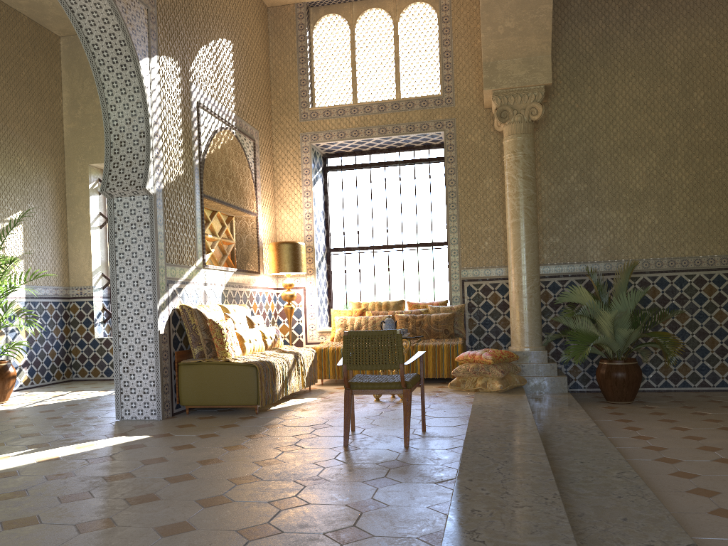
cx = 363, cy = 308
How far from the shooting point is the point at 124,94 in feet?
28.2

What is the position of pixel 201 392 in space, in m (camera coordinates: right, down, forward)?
(-2.30, 1.19, 8.91)

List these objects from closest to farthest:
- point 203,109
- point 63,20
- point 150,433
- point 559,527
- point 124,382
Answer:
point 559,527, point 150,433, point 124,382, point 203,109, point 63,20

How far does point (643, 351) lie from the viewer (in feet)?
37.4

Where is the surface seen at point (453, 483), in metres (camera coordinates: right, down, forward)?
(0.72, 1.41, 5.06)

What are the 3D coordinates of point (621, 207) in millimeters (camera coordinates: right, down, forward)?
(4958, -1928, 12110)

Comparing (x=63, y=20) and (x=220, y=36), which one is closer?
(x=220, y=36)

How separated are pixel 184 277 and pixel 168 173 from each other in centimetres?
154

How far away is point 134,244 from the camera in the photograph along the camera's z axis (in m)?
8.70

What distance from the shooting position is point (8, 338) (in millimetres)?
12694

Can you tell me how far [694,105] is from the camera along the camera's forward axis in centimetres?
1184

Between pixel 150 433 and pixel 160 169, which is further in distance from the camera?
pixel 160 169

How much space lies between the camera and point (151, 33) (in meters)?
8.79

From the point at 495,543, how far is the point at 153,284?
6.33 m

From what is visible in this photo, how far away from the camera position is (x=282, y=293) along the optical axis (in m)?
12.6

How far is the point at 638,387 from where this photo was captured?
10.7 m

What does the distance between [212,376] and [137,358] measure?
1.04 m

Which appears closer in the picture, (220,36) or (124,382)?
(124,382)

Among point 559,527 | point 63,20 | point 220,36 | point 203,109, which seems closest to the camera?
point 559,527

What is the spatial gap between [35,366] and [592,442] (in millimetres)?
11476

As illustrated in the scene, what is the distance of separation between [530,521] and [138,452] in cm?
429

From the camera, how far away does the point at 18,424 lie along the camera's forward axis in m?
8.80

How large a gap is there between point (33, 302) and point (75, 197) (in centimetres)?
269
